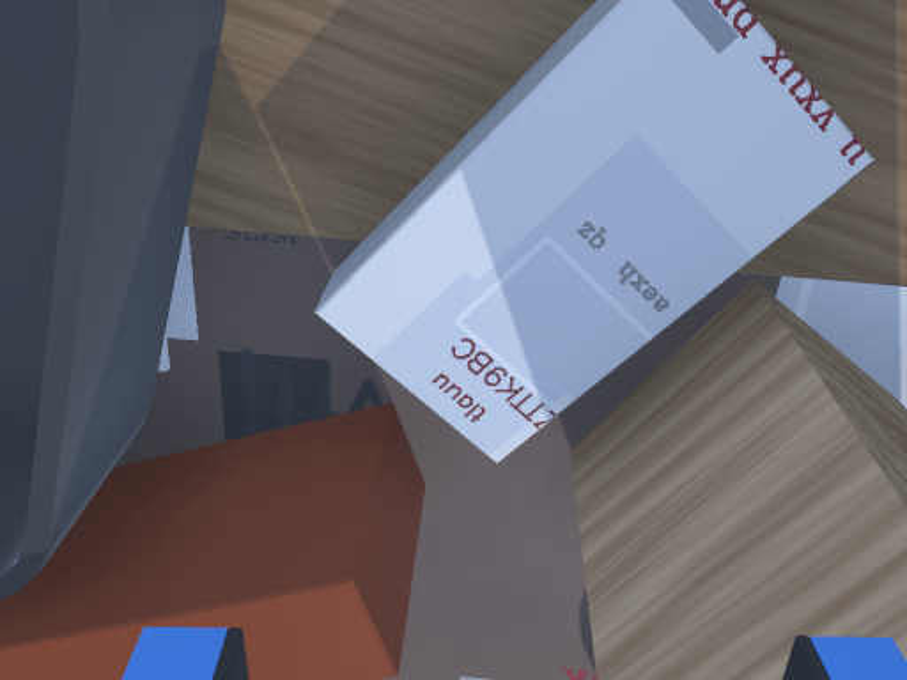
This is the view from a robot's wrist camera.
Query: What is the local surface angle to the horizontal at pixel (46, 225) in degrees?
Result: 0
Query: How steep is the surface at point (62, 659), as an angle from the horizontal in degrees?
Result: 0
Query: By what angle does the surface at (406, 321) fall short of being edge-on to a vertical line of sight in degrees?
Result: 90
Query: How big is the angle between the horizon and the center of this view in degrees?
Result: 62
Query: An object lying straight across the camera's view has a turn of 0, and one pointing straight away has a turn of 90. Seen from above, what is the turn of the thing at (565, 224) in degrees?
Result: 46
